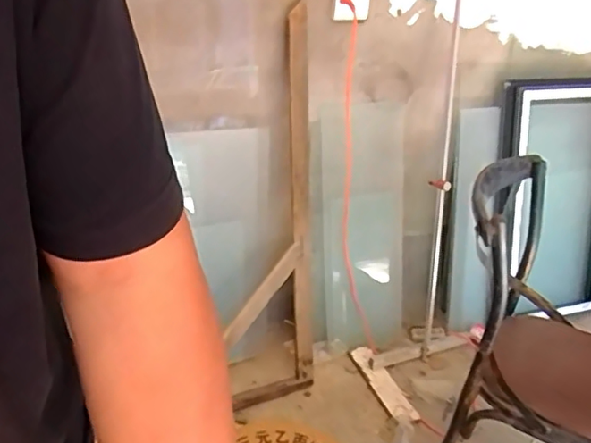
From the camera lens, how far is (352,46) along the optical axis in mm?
1668

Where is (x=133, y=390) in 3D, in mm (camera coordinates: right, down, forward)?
(-96, 100, 327)

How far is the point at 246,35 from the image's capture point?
162.4cm

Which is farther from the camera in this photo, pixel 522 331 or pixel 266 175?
pixel 266 175

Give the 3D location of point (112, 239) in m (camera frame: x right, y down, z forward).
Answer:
(-0.104, 0.010, 0.313)

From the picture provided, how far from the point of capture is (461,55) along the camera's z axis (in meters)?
1.925

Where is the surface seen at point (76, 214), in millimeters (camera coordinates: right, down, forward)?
(-116, -4, 292)

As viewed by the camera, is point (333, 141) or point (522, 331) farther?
point (333, 141)

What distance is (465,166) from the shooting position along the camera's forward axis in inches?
74.85

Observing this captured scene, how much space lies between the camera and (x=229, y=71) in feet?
5.475

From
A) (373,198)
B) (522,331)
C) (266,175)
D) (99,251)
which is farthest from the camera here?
(373,198)

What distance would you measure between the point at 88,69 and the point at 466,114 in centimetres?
177.2

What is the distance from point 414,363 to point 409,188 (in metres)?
0.604

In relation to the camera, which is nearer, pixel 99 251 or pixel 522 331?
pixel 99 251

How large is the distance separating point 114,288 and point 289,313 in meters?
1.724

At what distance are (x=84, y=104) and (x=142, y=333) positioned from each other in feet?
0.453

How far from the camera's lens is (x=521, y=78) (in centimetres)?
193.2

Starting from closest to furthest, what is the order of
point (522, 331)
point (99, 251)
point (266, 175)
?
point (99, 251) < point (522, 331) < point (266, 175)

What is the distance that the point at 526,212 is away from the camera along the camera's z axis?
4.762 feet

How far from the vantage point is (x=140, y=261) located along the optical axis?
32.2 cm

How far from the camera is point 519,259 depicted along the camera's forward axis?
145.9cm

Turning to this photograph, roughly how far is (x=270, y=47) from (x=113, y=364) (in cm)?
143.4

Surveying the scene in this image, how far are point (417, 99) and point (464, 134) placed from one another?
0.192 meters
